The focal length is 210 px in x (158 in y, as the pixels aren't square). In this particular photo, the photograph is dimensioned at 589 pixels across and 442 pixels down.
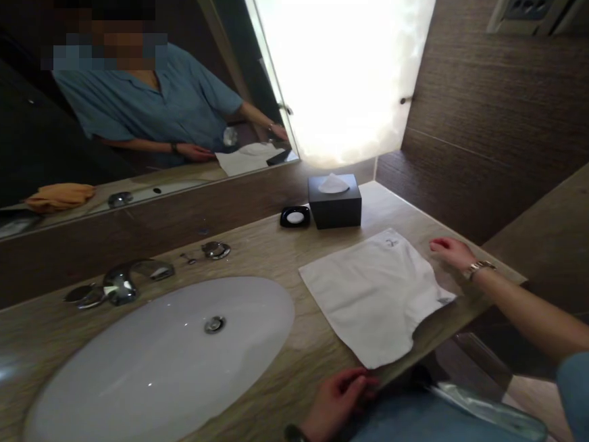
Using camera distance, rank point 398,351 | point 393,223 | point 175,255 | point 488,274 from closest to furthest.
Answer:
point 488,274, point 398,351, point 393,223, point 175,255

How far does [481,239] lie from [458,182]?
207 mm

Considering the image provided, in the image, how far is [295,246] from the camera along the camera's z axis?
0.609 m

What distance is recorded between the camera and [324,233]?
24.38 inches

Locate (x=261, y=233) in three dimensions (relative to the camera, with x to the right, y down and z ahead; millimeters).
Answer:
(-90, 49, 674)

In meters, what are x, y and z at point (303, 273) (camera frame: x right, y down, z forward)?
(0.026, 0.172, 0.538)

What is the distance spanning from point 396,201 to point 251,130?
83.02 inches

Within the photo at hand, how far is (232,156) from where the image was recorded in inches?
41.76

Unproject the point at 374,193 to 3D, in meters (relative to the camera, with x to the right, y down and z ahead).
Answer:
(0.280, -0.131, 0.716)

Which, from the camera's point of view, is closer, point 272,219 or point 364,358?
point 364,358

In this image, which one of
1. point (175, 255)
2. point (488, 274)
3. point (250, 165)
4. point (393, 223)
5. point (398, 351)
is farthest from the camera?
point (250, 165)

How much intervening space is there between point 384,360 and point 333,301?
0.541 feet

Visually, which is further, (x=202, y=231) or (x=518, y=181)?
(x=202, y=231)

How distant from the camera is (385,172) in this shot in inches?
26.50

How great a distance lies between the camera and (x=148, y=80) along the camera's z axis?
2.892 feet

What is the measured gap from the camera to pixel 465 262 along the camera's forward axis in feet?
1.109

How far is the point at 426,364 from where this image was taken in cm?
90.7

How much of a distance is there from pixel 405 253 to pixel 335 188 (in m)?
0.288

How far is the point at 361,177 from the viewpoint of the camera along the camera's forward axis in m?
0.768

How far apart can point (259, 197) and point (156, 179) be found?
26.30 inches

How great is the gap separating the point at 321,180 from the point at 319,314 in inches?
16.32

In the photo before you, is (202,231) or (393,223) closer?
(393,223)

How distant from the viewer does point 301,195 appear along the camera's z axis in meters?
0.699
